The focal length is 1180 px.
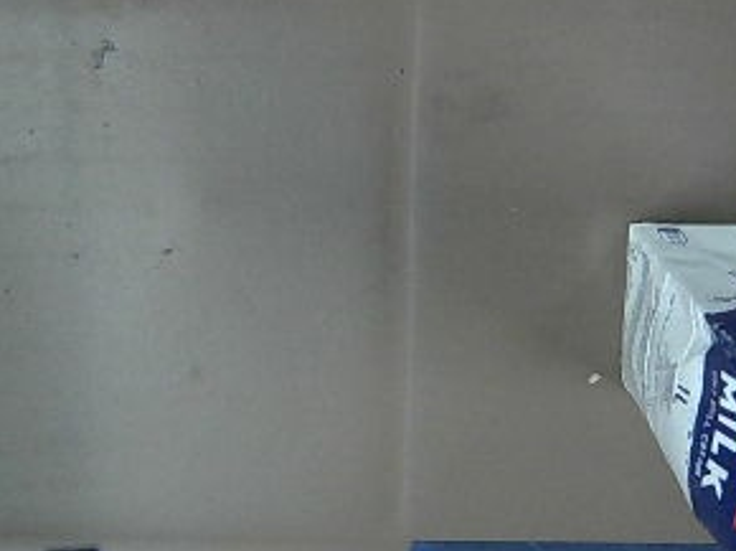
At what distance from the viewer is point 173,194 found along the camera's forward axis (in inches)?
18.06

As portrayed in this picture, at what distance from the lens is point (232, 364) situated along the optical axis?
479mm

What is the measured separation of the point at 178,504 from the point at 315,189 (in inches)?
5.67

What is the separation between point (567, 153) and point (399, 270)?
0.262 feet

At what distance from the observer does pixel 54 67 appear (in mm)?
444

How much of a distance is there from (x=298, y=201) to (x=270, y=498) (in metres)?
0.13

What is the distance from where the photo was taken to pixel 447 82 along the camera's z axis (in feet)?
1.47

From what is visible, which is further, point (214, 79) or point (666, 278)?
point (214, 79)

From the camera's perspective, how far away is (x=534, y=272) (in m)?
0.47

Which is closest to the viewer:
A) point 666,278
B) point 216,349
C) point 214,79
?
point 666,278

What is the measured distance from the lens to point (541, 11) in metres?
0.44

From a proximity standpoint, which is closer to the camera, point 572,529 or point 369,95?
point 369,95

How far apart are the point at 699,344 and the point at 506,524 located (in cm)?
16.0

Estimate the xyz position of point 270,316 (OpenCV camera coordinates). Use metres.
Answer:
(-0.039, 0.016, 0.473)

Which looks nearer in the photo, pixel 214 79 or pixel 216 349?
pixel 214 79

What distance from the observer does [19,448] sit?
0.49 meters

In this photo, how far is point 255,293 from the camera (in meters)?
0.47

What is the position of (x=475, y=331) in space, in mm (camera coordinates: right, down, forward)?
(43, 22, 476)

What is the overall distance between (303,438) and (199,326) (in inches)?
2.47

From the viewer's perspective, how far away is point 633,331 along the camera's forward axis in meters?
0.46

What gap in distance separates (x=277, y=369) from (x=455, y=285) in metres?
0.08

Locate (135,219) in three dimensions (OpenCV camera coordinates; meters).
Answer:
(-0.091, -0.022, 0.462)

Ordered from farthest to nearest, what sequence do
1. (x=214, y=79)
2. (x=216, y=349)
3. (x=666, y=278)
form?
1. (x=216, y=349)
2. (x=214, y=79)
3. (x=666, y=278)
